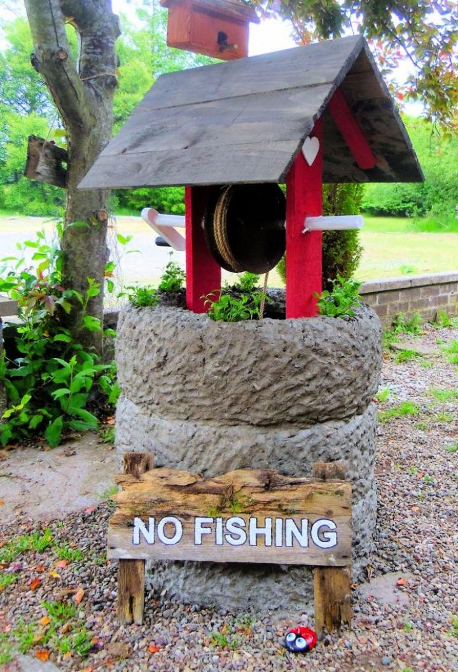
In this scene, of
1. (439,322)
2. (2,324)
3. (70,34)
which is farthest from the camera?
(70,34)

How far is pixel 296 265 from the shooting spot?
224 cm

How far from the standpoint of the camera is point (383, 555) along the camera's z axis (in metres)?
2.52

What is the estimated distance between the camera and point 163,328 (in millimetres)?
2186

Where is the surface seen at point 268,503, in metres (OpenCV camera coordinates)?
(0.13, 0.56, 2.02)

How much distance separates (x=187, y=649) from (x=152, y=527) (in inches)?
16.0

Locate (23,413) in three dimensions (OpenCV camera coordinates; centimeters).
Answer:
(-124, 47, 361)

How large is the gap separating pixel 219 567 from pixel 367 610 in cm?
56

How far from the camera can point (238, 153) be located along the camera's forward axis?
6.04ft

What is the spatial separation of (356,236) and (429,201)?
38.7 feet

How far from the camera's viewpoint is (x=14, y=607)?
87.4 inches

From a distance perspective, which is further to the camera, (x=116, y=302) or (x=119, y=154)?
(x=116, y=302)

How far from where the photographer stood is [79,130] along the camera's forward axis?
12.5 ft

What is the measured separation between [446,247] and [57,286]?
35.9 ft

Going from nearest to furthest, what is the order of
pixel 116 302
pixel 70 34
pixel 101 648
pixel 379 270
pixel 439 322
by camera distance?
pixel 101 648 → pixel 116 302 → pixel 439 322 → pixel 379 270 → pixel 70 34

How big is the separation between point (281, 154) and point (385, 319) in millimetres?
5269

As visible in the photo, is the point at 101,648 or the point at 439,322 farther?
the point at 439,322

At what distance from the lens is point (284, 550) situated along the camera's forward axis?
2.03m

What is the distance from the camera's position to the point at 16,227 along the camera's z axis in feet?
40.1

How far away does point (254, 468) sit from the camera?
7.02 feet

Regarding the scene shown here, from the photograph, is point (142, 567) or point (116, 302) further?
point (116, 302)

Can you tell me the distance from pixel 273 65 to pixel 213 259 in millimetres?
781

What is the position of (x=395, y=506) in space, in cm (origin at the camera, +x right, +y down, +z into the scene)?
(82, 84, 296)
